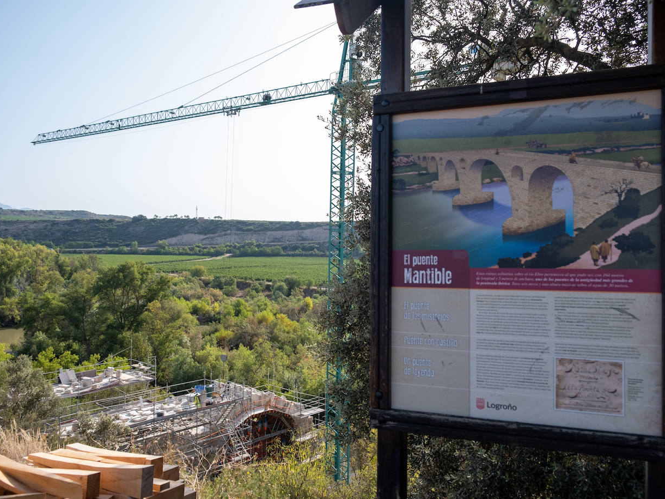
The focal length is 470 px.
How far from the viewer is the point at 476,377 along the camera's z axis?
217 centimetres

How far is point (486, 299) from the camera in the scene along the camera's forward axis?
2.18m

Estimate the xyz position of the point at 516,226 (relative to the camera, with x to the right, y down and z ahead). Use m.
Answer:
(0.85, -0.11, 2.19)

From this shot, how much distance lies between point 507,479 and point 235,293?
204 feet

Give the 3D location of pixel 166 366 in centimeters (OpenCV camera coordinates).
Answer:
(-1147, 807, 3226)

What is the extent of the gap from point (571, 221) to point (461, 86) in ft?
2.72

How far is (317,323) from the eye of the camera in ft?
16.2

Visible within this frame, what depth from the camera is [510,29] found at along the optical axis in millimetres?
4771

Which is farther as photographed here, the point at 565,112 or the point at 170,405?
the point at 170,405

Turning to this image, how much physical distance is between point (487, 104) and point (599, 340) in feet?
3.86

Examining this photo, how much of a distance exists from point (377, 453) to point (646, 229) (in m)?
1.68

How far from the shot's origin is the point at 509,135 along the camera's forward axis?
7.32 ft

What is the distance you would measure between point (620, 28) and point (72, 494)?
5.75m

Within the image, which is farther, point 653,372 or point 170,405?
point 170,405

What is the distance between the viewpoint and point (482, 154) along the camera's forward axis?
226cm

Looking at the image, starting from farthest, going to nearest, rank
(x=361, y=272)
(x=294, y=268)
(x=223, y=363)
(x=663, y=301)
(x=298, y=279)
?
(x=294, y=268), (x=298, y=279), (x=223, y=363), (x=361, y=272), (x=663, y=301)

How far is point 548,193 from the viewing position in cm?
215

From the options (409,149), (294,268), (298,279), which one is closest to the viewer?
(409,149)

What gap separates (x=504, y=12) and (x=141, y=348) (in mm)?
33108

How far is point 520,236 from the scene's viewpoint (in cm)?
217

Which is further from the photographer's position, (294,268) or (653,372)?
(294,268)

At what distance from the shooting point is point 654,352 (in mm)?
1970

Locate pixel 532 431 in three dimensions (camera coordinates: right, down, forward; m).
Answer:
(0.88, 0.80, 2.07)
